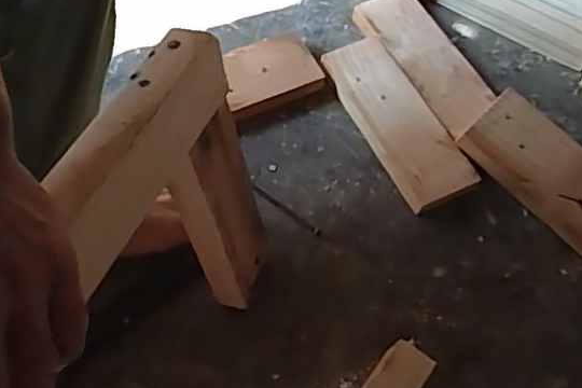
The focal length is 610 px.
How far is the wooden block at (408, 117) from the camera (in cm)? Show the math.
Edge pixels: (345, 45), (448, 199)
Actual size ≈ 19.2 cm
Size in the image = √((448 - 345)² + (199 - 45)²) = 185 px
Distance from the camera = focal length × actual size / size in the image = 610 × 19.2 / 185 = 63.3 cm
